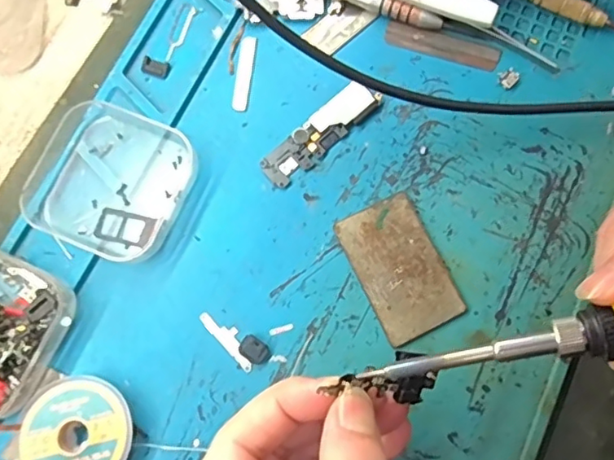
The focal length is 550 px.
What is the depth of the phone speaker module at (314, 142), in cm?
26.2
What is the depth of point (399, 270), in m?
0.245
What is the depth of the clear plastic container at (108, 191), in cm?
25.0
